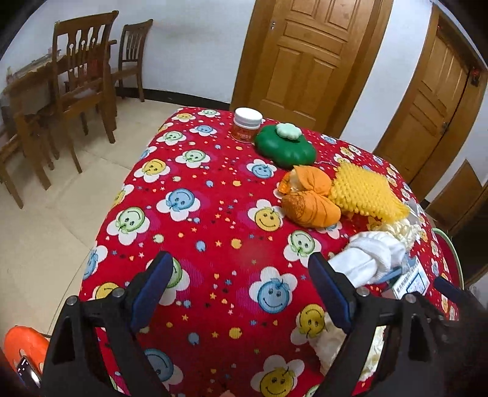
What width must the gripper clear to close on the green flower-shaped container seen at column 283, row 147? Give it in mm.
90 millimeters.

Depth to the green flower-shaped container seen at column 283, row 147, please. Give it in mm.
240 millimeters.

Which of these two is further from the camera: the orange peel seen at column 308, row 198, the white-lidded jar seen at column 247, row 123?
The white-lidded jar.

